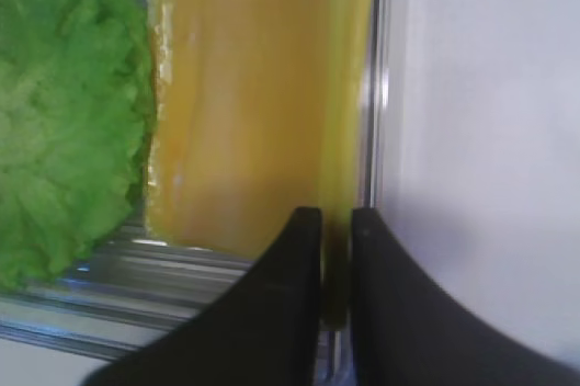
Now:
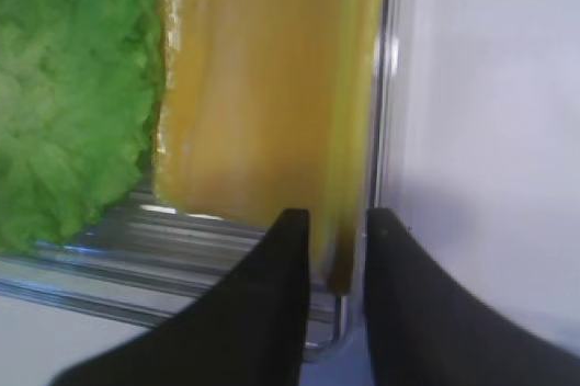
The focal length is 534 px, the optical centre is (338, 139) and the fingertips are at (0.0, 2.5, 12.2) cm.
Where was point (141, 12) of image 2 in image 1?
[133, 45]
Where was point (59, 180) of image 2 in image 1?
[49, 215]
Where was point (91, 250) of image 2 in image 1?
[81, 283]
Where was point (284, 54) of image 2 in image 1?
[275, 86]
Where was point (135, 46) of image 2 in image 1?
[126, 79]
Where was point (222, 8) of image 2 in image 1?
[212, 40]
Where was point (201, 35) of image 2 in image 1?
[192, 67]
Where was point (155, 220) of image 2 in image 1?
[145, 254]
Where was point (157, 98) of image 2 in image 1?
[148, 130]
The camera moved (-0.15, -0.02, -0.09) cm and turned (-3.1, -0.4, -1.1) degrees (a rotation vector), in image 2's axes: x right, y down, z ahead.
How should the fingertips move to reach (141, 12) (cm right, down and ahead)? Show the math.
Same point in image 1: (133, 45)
Lens distortion: small
Without the rotation = (133, 45) rotated by (3.1, 0.4, 1.1) degrees = (137, 11)
Shift in x = 137 - 141 = -4 px, too small to triangulate
Depth by eye: about 18.4 cm
Right of the camera = (x - centre x) * depth / focal length = (141 - 338) * 18.4 / 534 = -6.8 cm
Down from the camera = (y - centre y) * depth / focal length = (12 - 139) * 18.4 / 534 = -4.4 cm
From the fingertips = (right, down, depth) - fingertips = (-6.8, -4.4, 18.4) - (0.0, 2.5, 12.2) = (-6.8, -6.9, 6.2) cm
Between the fingers? no
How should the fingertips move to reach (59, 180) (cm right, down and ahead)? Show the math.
Same point in image 1: (49, 215)
Lens distortion: small
Without the rotation = (49, 215) rotated by (3.1, 0.4, 1.1) degrees = (54, 180)
Shift in x = 54 - 59 = -5 px, too small to triangulate
Depth by eye: about 19.1 cm
Right of the camera = (x - centre x) * depth / focal length = (59 - 338) * 19.1 / 534 = -10.0 cm
Down from the camera = (y - centre y) * depth / focal length = (180 - 139) * 19.1 / 534 = 1.5 cm
From the fingertips = (right, down, depth) - fingertips = (-10.0, 1.5, 19.1) - (0.0, 2.5, 12.2) = (-10.0, -1.0, 6.9) cm
Between the fingers? no
